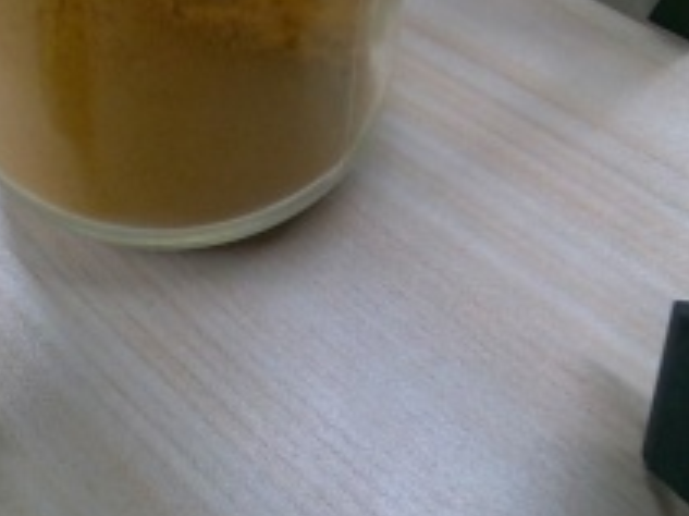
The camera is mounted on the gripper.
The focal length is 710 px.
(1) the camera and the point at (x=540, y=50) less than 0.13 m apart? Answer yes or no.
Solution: No
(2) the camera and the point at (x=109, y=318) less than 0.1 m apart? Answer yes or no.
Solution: No
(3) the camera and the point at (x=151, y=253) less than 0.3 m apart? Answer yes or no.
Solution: Yes
